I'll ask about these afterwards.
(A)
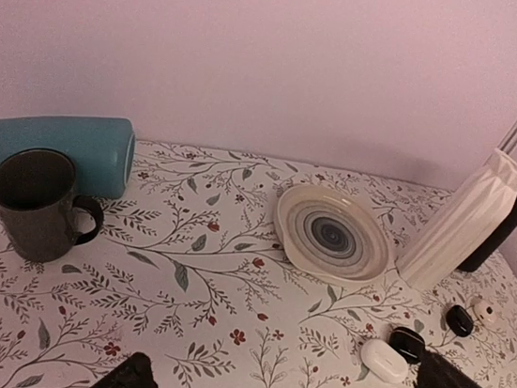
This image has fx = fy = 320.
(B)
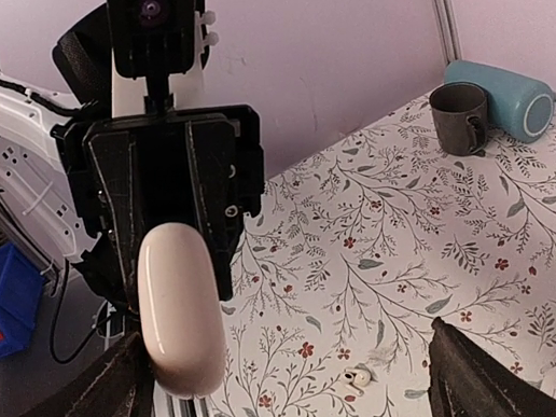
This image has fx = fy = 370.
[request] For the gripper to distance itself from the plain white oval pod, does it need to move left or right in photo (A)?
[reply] left
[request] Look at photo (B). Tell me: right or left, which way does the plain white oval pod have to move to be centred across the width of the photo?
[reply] right
